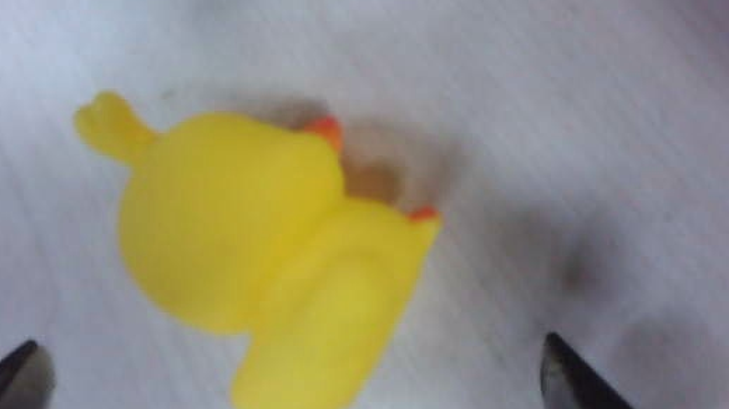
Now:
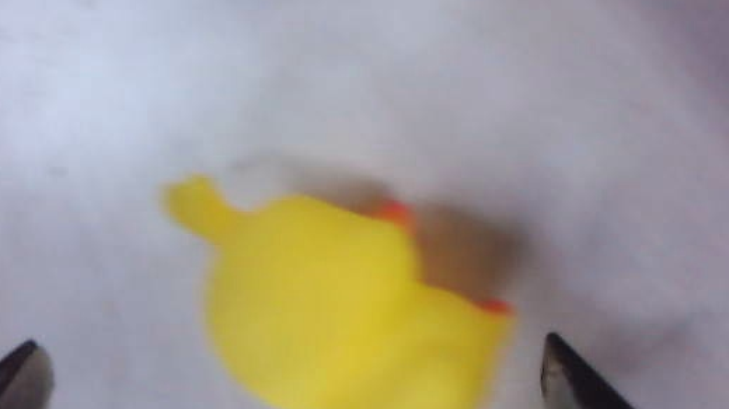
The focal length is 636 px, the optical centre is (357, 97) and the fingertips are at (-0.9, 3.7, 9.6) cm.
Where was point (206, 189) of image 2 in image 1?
[120, 107]
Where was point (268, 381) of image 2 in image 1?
[180, 299]
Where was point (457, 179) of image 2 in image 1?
[397, 101]
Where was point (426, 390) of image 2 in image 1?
[346, 300]
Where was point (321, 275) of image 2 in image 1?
[233, 187]
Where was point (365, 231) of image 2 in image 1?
[281, 143]
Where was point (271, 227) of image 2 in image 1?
[184, 142]
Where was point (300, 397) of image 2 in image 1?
[214, 312]
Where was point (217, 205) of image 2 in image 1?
[133, 124]
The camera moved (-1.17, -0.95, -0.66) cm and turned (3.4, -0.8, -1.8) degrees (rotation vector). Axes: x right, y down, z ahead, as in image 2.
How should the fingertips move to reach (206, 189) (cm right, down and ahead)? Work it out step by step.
Same point in image 1: (120, 107)
Lens distortion: small
With the camera's turn undone = (120, 107) rotated by (-3.4, 0.8, 1.8) degrees = (129, 137)
Disparity in x = 129 - 206 = -77 px
Pixels from centre = 129 - 357 = -228 px
Depth = (focal length × move right - pixels from centre × move ahead) / disparity = (636 × (-1.17) - (-228) × (-0.66)) / (-77) = (-744.12 - 150.48) / (-77) = -894.6 / (-77) = 11.6 cm
Right of the camera = (x - centre x) × depth / focal length = (206 - 357) × 11.6 / 636 = -2.8 cm
Down from the camera = (y - centre y) × depth / focal length = (189 - 97) × 11.6 / 636 = 1.7 cm
From the fingertips = (right, down, depth) - fingertips = (-2.8, 1.7, 11.6) - (-0.9, 3.7, 9.6) = (-1.9, -2.0, 2.0) cm
Between the fingers? no
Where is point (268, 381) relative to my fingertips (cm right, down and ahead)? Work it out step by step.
Same point in image 1: (180, 299)
Lens distortion: small
With the camera's turn undone = (180, 299) rotated by (-3.4, 0.8, 1.8) degrees = (179, 335)
Disparity in x = 179 - 268 = -89 px
Pixels from centre = 179 - 357 = -178 px
Depth = (focal length × move right - pixels from centre × move ahead) / disparity = (636 × (-1.17) - (-178) × (-0.66)) / (-89) = (-744.12 - 117.48) / (-89) = -861.6 / (-89) = 9.7 cm
Right of the camera = (x - centre x) × depth / focal length = (268 - 357) × 9.7 / 636 = -1.4 cm
Down from the camera = (y - centre y) × depth / focal length = (381 - 97) × 9.7 / 636 = 4.3 cm
From the fingertips = (right, down, depth) - fingertips = (-1.4, 4.3, 9.7) - (-0.9, 3.7, 9.6) = (-0.5, 0.6, 0.1) cm
Between the fingers? yes
